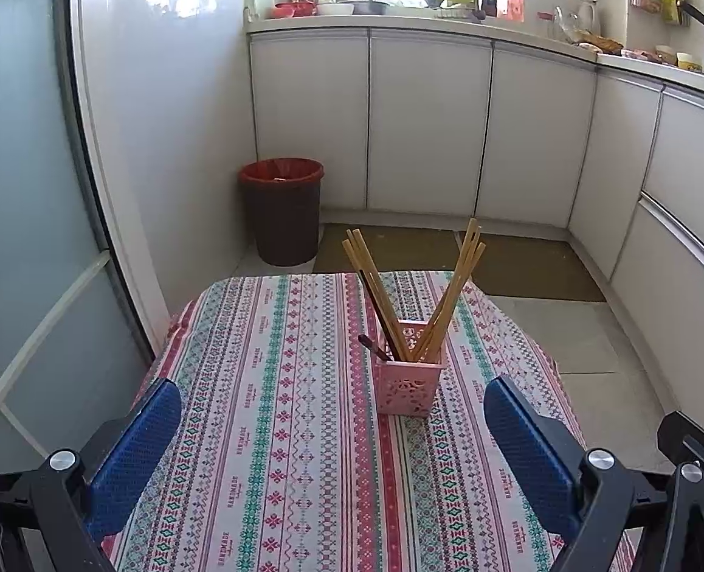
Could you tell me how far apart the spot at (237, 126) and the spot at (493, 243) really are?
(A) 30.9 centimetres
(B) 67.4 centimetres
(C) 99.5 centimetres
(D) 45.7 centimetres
(C)
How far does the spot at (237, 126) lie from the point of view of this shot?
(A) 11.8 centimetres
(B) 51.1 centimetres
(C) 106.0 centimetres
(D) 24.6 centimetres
(C)
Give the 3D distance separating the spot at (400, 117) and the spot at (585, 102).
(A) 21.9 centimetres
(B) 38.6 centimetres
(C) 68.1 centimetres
(C)
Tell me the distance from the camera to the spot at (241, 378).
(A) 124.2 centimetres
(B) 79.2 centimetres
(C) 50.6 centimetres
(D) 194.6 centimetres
(C)
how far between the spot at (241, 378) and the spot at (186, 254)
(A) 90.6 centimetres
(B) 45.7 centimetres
(B)
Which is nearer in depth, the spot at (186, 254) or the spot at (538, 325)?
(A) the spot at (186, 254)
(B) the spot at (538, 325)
(A)
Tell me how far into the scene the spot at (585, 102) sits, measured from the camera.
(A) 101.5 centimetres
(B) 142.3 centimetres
(A)
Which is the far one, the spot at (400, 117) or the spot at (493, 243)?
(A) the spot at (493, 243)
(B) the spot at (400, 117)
(A)
